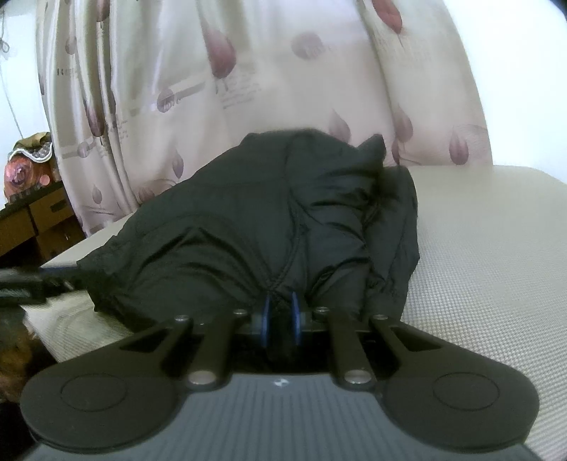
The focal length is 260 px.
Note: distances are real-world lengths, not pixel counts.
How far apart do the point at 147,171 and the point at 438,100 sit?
2.827 feet

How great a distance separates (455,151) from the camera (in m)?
0.475

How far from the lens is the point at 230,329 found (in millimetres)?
77

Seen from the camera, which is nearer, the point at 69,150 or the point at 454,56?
the point at 454,56

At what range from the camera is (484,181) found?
37.1 cm

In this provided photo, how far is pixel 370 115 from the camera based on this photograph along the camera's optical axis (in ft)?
1.741

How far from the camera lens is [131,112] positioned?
0.673 metres

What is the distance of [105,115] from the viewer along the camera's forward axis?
0.684 metres

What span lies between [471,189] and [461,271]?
0.823 ft

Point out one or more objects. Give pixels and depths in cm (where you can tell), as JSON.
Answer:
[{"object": "pale curtain", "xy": [248, 71], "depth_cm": 53.7}, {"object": "wooden cabinet", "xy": [32, 220]}]

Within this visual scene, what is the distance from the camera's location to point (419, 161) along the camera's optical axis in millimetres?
523

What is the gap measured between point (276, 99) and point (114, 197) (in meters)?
0.781

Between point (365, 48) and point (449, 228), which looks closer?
point (449, 228)

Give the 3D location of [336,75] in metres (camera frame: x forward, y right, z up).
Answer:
(0.511, 0.131, 0.378)

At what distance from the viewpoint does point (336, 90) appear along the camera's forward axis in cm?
52.8

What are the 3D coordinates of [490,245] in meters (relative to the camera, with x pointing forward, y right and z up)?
(0.211, 0.222, -0.006)

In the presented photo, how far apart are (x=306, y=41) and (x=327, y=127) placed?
0.739ft

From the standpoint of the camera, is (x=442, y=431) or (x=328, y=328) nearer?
(x=442, y=431)
